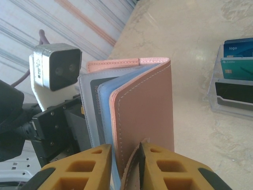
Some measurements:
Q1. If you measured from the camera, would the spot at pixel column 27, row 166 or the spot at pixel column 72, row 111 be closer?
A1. spot at pixel column 72, row 111

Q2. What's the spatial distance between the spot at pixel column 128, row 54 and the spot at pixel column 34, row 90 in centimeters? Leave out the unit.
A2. 51.2

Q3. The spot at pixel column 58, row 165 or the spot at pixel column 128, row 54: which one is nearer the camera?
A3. spot at pixel column 58, row 165

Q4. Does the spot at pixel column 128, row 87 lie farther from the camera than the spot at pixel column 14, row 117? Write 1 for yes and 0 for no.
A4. 0

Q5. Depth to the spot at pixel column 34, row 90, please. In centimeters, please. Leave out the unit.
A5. 16.2

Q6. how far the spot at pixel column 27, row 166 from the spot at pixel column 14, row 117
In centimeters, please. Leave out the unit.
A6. 26.9

